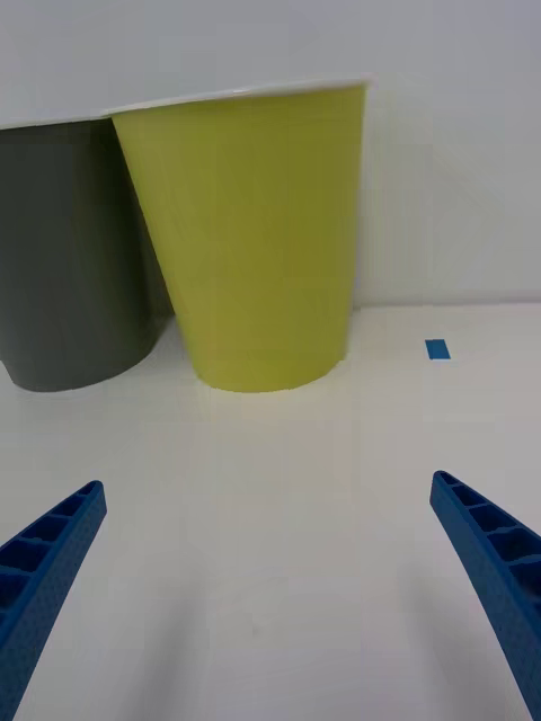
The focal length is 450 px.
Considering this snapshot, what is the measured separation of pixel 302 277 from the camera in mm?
341

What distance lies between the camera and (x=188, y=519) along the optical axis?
275mm

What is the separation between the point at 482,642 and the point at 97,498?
0.180 m

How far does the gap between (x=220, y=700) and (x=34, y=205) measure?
346 millimetres

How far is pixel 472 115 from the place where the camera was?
412 millimetres

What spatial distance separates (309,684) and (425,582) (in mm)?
76

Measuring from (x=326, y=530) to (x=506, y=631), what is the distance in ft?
0.541

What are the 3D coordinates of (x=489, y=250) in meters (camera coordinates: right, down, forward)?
(0.242, -0.123, 0.476)

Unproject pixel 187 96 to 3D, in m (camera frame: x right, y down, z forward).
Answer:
(-0.080, -0.273, 0.447)

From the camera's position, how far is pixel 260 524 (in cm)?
26.6

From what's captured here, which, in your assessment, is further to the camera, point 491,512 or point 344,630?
point 344,630

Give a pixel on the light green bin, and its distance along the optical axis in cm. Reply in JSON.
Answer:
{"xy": [254, 224], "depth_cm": 30.9}

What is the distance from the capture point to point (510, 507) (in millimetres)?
258

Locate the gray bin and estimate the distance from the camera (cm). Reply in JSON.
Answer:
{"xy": [68, 248], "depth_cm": 36.8}

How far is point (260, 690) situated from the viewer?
7.39 inches

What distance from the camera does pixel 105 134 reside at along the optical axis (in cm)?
35.7

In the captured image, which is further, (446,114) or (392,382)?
(446,114)

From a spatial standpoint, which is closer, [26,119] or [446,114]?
[446,114]

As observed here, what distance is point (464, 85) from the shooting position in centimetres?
40.1
